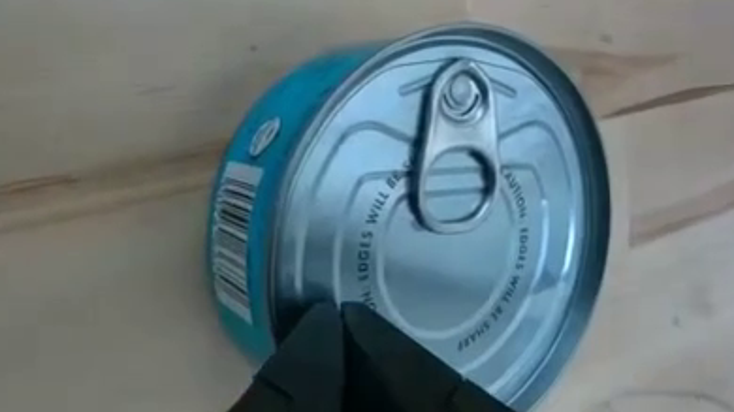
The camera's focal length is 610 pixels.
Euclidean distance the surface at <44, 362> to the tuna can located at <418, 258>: 2.8 inches
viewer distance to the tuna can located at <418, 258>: 4.6 inches
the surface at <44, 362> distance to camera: 4.1 inches
